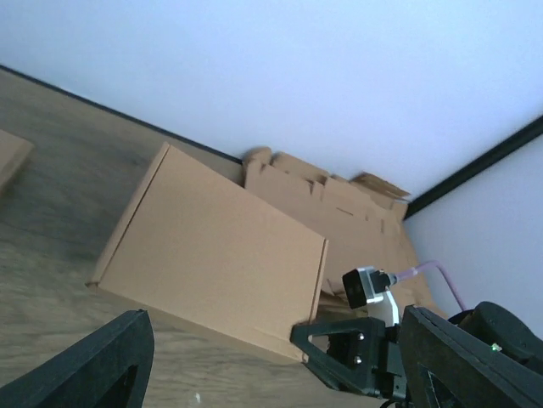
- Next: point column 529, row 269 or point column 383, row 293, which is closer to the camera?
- point column 383, row 293
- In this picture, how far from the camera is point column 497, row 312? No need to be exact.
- 320 millimeters
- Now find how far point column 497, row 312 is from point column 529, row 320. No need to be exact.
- 514 millimeters
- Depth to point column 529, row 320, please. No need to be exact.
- 696 millimeters
